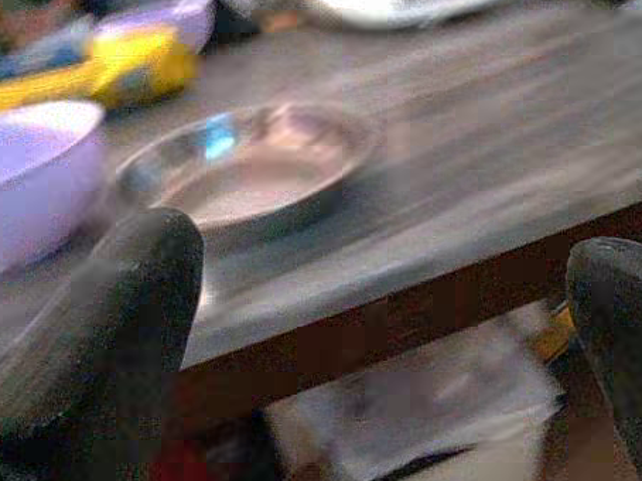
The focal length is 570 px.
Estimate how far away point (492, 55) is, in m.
0.52
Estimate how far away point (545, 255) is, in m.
0.31
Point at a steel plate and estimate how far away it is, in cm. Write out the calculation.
Location: (252, 170)
Endpoints: (111, 189), (368, 156)
Span in the image = sqrt((368 - 111)^2 + (189 - 156)^2) = 259 px
True span: about 15.2 cm
Depth = focal length * true span / span in the image = 570 * 15.2 / 259 = 33.5 cm
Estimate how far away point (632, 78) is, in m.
0.42
